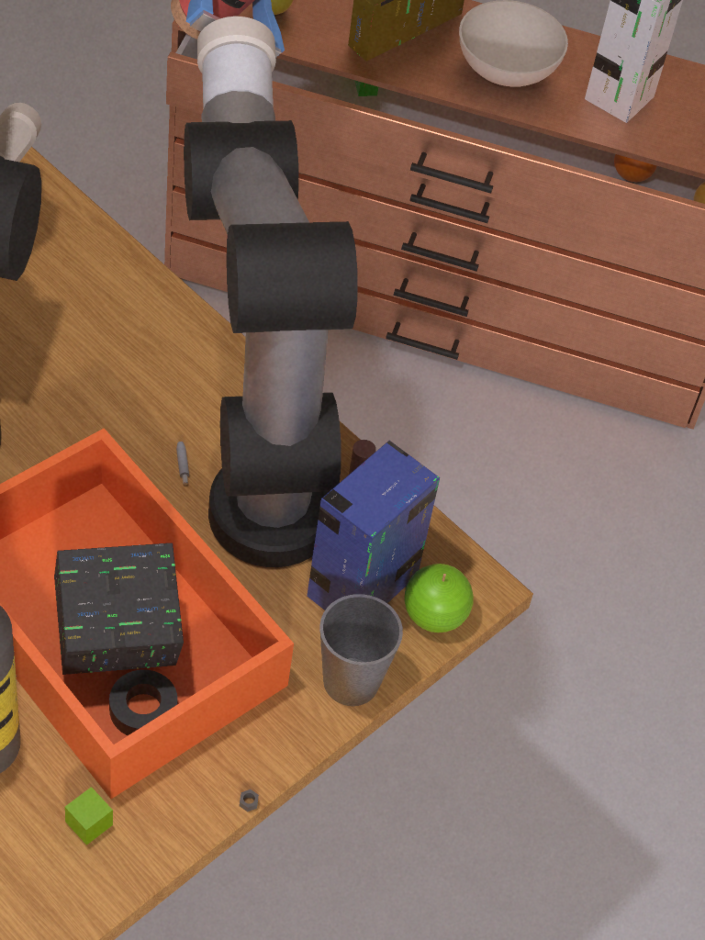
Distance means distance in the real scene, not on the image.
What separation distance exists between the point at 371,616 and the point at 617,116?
44.77 inches

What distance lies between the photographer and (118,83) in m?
3.345

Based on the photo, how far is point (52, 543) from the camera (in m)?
1.864

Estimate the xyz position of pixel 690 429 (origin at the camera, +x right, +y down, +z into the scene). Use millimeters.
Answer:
(529, -64, 3004)

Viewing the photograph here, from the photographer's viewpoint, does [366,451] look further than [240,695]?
Yes

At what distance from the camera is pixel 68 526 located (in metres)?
1.878

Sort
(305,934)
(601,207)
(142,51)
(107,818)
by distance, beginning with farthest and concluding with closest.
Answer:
(142,51) → (601,207) → (305,934) → (107,818)

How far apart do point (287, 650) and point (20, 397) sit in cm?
43.4

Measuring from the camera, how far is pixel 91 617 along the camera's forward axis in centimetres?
170.1

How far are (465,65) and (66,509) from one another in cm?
109.7

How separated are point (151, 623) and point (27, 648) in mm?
113

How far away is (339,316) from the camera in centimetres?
165.8

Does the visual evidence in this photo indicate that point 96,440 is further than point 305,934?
No

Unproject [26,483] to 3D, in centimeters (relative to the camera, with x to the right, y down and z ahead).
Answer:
(-30.9, 1.3, 182.2)

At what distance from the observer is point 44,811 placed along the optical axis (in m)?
1.697

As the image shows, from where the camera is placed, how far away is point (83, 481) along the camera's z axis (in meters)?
1.888

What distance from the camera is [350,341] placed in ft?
9.978
